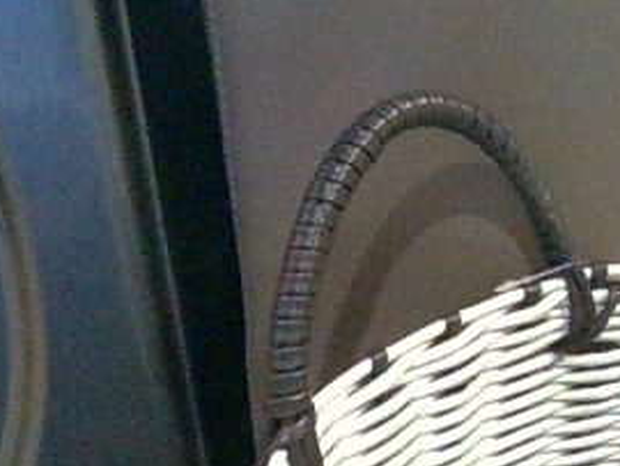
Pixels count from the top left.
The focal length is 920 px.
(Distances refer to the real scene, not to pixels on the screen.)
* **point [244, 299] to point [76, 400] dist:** 7.6cm.
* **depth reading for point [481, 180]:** 33.7cm.
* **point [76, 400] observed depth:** 36.2cm.
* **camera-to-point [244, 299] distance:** 37.1cm.
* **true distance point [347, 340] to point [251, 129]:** 9.4cm.
